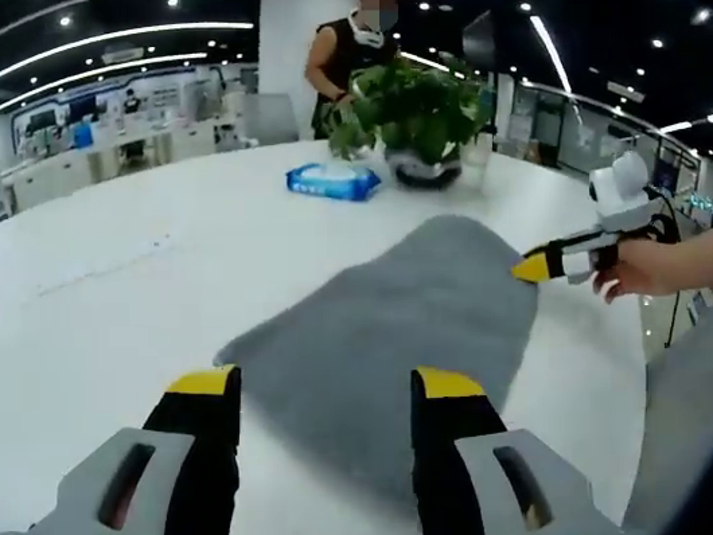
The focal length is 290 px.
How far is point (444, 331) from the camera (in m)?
0.21
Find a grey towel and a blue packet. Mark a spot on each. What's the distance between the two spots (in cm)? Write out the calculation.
Grey towel: at (439, 303), depth ≈ 23.4 cm
Blue packet: at (338, 180), depth ≈ 50.5 cm
Difference in the image plane ≈ 18.8 cm
Depth difference = 50.5 - 23.4 = 27.1 cm
Total distance = √(difference in the image plane² + depth difference²) = √(18.8² + 27.1²) = 33.0 cm
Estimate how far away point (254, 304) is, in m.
0.26
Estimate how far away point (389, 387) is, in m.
0.17
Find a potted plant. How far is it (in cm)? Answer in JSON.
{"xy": [427, 113], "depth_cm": 47.1}
